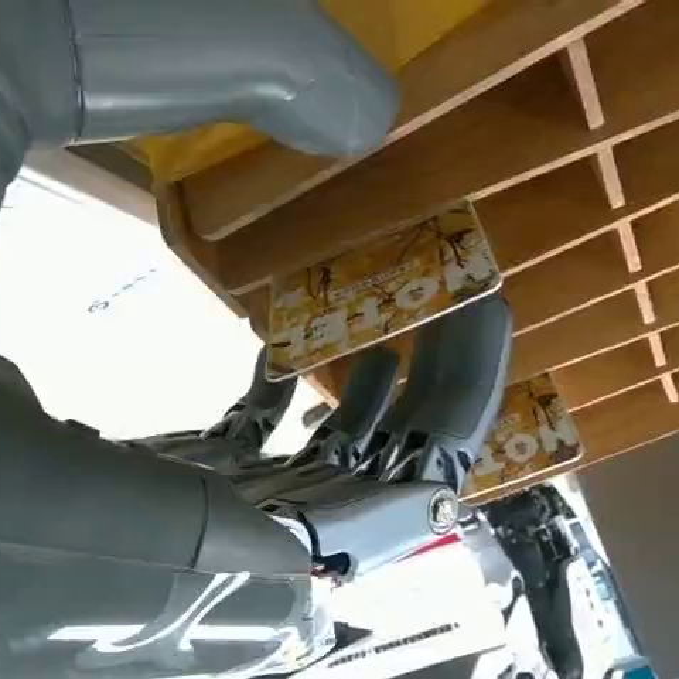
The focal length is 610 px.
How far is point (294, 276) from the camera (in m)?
0.16
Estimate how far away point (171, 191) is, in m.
0.15
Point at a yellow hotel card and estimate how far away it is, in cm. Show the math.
Pixel: (382, 286)
Opposite edges: (265, 337), (487, 242)
Span in pixels = √((487 − 265)² + (337 − 242)²) = 241 px
True span ≈ 5.7 cm
Distance from the camera = focal length × true span ÷ span in pixels = 610 × 5.7 ÷ 241 = 14.4 cm
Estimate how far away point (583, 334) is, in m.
0.20
